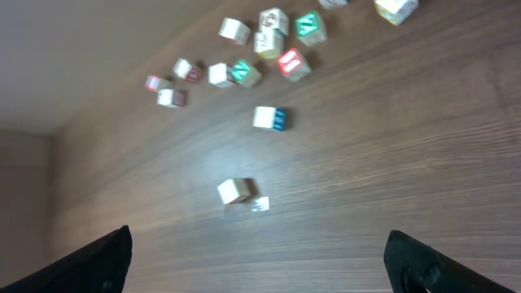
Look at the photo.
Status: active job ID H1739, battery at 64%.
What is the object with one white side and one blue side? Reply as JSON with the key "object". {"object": "block"}
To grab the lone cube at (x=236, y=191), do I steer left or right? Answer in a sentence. In this image, the lone cube at (x=236, y=191) sits on the gripper's left.
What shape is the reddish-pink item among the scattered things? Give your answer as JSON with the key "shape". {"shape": "cube"}
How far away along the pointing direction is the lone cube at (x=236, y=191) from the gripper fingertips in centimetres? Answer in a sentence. To be level with the lone cube at (x=236, y=191), the gripper must still advance 25.3 cm.
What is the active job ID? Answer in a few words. H1739
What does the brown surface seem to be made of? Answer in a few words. Wood, or something wood-like
